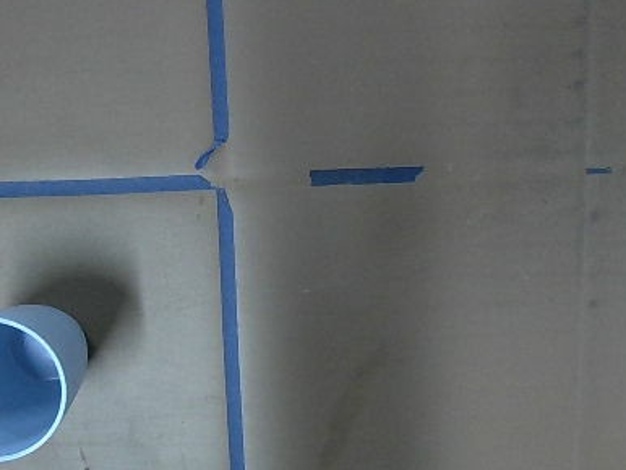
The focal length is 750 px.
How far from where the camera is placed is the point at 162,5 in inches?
18.71

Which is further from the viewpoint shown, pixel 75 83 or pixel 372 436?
pixel 372 436

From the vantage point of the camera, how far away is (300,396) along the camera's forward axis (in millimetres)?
503

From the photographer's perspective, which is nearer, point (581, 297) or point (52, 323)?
point (52, 323)

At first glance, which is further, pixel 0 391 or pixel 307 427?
pixel 307 427

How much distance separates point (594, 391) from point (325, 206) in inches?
8.90

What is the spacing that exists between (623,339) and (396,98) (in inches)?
8.88

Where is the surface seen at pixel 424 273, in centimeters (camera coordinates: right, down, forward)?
(7.4, 2.6, 50.1)

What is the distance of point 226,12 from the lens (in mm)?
478

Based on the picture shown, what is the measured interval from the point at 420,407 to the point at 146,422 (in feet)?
0.614

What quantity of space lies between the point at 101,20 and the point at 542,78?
28.1 cm

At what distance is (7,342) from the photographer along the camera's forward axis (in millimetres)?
484

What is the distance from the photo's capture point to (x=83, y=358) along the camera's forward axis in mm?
464

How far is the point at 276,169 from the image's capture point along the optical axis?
19.24 inches

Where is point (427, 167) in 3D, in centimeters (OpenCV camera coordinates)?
(7.4, -4.3, 49.5)

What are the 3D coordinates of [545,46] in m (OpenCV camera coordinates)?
(0.148, -0.120, 0.493)

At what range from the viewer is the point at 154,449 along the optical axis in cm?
50.1

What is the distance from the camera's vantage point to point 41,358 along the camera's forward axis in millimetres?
491

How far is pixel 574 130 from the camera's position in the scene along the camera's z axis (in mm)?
499

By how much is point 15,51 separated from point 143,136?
3.69 inches

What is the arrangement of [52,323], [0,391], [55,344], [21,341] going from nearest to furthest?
[55,344]
[52,323]
[0,391]
[21,341]

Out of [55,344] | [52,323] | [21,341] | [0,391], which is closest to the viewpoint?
[55,344]
